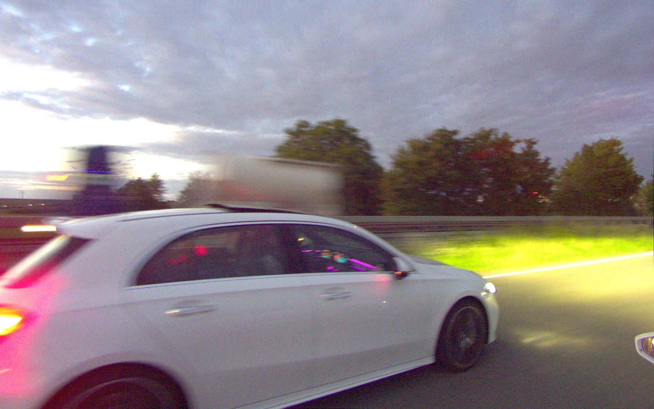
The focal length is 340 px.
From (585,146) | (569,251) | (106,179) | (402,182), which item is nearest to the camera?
(569,251)

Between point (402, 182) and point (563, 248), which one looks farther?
point (402, 182)

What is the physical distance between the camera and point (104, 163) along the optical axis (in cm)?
1186

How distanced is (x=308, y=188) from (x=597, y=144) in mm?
48346

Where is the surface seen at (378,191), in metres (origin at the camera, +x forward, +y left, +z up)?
(29.76, -4.35, 1.30)

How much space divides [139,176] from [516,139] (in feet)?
108

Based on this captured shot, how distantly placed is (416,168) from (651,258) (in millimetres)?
17570

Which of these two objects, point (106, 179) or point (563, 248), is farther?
point (106, 179)

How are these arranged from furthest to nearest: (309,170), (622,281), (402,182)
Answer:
(402,182) → (309,170) → (622,281)

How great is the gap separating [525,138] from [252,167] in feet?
112

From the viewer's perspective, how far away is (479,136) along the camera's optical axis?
3393 centimetres

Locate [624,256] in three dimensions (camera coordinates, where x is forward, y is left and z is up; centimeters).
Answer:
(1055, -929, -150)

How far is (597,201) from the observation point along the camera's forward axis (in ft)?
144

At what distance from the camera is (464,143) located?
30.2m

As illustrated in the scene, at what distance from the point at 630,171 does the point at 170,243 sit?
57.3 m

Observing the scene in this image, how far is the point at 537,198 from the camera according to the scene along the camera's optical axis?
123 ft

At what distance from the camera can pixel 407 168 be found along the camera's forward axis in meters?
27.9

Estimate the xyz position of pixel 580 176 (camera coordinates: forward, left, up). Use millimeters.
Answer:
(41486, -31103, 3607)

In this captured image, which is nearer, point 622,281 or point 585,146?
point 622,281

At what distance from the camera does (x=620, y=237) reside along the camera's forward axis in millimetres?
13304

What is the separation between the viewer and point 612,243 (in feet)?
40.6

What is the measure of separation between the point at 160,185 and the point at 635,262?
15.5 m

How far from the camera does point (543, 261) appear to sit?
30.0ft
